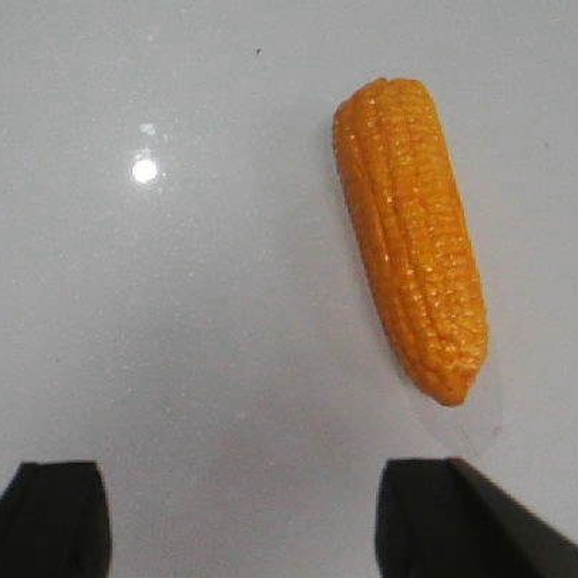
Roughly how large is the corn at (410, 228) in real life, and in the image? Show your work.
True size ≈ 13.4 cm
Edges: (372, 82), (457, 403)
Size in pixels = √((457 − 372)² + (403 − 82)²) = 332 px
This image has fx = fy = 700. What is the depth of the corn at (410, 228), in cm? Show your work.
Depth = focal length × true size ÷ size in pixels = 700 × 13.4 ÷ 332 = 28.3 cm
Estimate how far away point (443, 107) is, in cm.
33.0
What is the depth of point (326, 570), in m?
0.27
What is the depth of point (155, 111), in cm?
34.7
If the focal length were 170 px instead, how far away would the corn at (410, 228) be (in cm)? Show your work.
Depth = focal length × true size ÷ size in pixels = 170 × 13.4 ÷ 332 = 6.9 cm
